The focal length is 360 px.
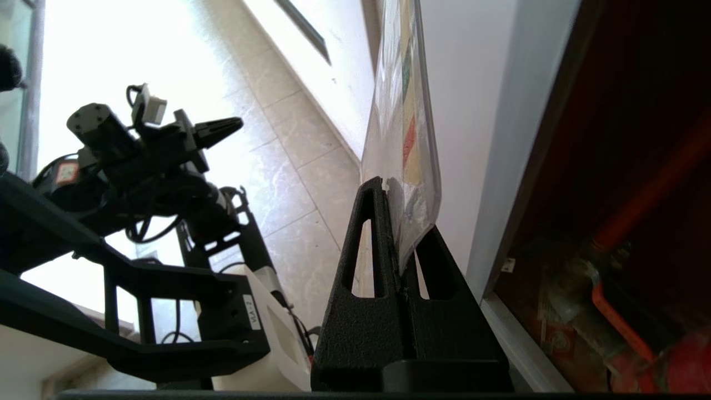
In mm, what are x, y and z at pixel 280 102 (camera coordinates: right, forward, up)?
(-502, 2340, 653)

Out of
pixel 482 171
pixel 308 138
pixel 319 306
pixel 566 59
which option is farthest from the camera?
pixel 308 138

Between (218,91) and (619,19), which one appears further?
(218,91)

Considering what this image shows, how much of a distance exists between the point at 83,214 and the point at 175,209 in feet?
0.414

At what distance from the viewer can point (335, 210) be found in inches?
72.32

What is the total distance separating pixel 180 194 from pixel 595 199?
0.573 meters

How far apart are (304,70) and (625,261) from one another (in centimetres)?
198.7

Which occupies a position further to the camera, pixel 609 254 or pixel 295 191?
pixel 295 191

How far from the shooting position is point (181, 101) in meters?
2.489

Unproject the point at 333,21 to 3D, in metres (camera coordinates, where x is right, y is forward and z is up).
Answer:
(-0.077, 1.132, 0.573)

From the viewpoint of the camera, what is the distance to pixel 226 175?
6.861 ft

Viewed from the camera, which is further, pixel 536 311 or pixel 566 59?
pixel 536 311

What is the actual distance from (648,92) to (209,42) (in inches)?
128.47

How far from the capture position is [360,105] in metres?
1.356

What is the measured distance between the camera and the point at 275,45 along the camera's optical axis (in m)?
2.556

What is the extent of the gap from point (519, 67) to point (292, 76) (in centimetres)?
243.1

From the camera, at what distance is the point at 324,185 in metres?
1.936

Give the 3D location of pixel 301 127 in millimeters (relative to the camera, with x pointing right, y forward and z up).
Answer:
(-346, 2204, 460)

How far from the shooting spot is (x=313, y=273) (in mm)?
1652

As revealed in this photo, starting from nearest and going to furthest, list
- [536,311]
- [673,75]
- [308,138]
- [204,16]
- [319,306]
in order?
[673,75]
[536,311]
[319,306]
[308,138]
[204,16]

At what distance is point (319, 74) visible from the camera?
177.3 centimetres

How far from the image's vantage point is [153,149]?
20.54 inches

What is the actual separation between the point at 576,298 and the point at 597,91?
31.2 cm
